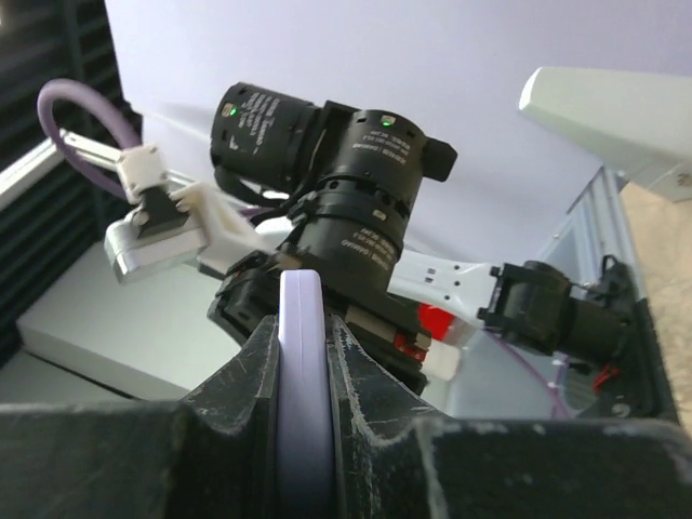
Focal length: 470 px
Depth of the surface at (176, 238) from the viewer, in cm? Close to 20.3 cm.
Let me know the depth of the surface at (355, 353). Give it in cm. It's about 10.7 cm away.
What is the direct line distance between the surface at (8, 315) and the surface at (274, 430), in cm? That's roughly 390.8 cm.
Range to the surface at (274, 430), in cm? Around 8.6 cm.
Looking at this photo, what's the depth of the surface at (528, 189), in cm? Roughly 76.4 cm from the viewpoint.
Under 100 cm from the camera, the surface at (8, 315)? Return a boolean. false
